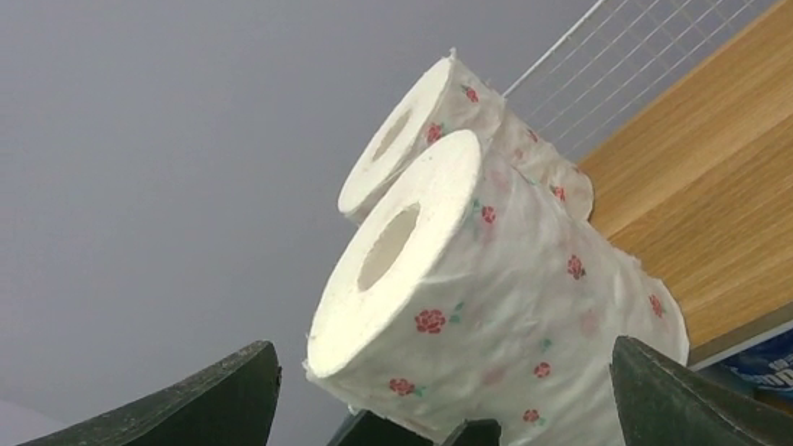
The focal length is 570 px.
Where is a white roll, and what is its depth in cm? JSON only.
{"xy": [477, 303], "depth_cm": 17.2}
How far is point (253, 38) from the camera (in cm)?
51.8
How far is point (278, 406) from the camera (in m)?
0.814
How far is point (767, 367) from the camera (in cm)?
28.6
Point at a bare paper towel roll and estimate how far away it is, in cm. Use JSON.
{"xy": [448, 101], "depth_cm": 29.2}
